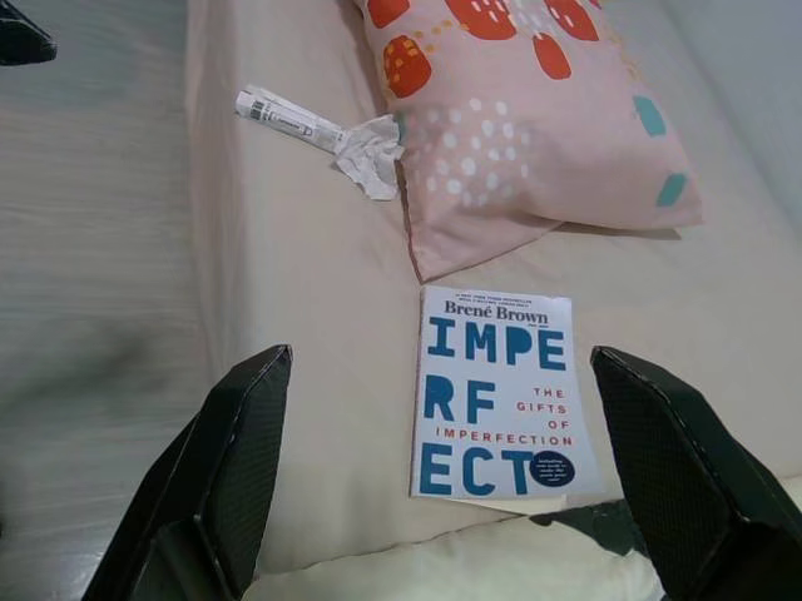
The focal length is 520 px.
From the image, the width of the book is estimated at 15 centimeters.
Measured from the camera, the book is 47 centimeters away.
